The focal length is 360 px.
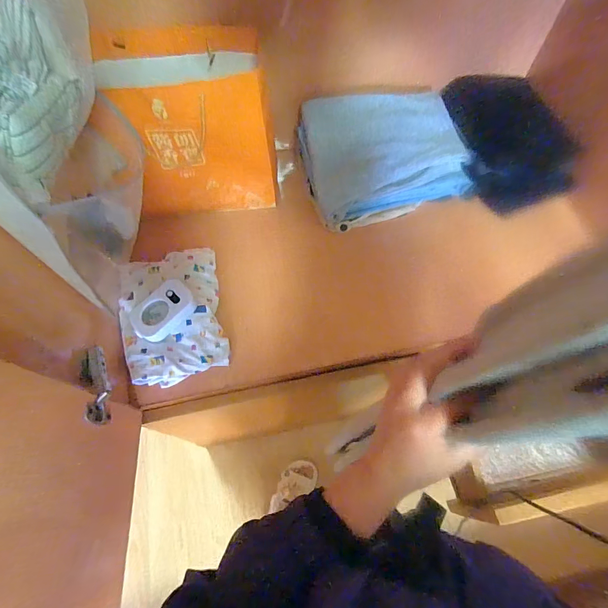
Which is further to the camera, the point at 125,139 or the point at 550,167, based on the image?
the point at 550,167

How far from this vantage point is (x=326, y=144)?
2.294ft

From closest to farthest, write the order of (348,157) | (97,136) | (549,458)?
(97,136), (348,157), (549,458)

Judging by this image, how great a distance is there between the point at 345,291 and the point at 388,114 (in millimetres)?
372

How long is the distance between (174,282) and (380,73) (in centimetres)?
60.3

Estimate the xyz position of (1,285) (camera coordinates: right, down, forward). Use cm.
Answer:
(-35.2, -2.1, 42.6)

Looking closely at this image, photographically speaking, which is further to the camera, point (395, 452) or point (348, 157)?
point (348, 157)

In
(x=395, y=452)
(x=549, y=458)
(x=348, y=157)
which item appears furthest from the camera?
(x=549, y=458)

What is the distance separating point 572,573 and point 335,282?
80.1 centimetres

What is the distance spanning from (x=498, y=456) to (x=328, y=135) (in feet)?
2.50

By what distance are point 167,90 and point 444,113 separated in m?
0.54

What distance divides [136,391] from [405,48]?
0.84m

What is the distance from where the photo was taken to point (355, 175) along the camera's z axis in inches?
27.55

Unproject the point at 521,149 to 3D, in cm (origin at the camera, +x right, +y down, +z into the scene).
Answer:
(45.4, -32.1, 76.0)

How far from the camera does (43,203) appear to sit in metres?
0.38

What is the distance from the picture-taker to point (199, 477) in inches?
45.60

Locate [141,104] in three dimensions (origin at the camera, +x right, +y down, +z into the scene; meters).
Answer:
(-0.254, -0.311, 0.570)

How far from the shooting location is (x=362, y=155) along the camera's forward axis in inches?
27.48

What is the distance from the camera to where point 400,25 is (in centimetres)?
70.9

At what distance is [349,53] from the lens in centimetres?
73.9

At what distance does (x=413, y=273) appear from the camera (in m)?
0.72

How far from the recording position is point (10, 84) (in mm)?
345

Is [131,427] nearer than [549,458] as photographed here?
Yes
